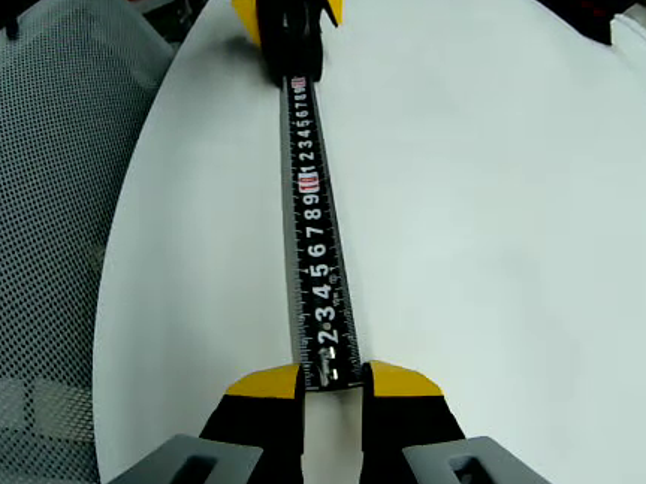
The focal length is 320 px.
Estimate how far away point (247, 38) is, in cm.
29.0
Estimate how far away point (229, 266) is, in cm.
15.6
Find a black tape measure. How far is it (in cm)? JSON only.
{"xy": [328, 351], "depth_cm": 11.7}
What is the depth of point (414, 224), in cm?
16.4
